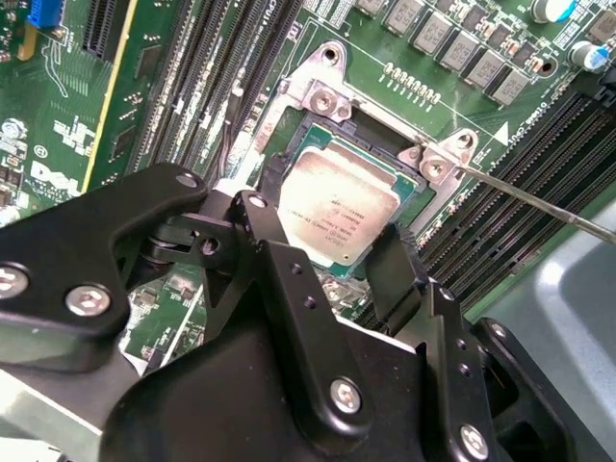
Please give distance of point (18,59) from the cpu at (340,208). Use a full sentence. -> Going straight from point (18,59) to the cpu at (340,208) covers 11.8 centimeters.
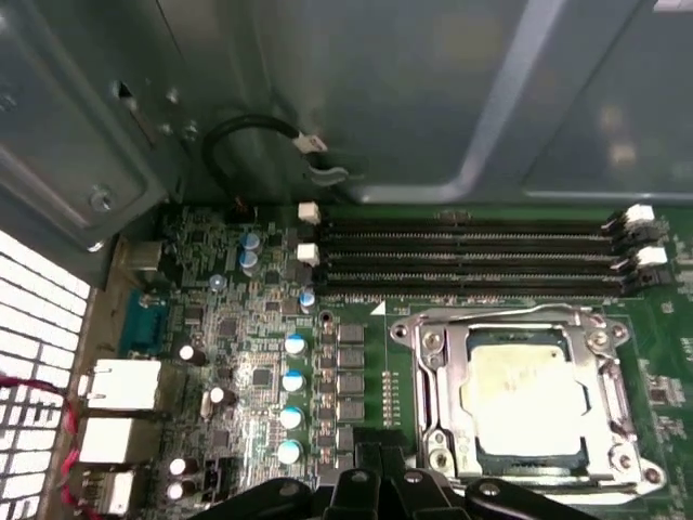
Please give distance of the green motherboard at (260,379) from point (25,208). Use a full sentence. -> Going straight from the green motherboard at (260,379) to point (25,208) covers 10.2 centimeters.
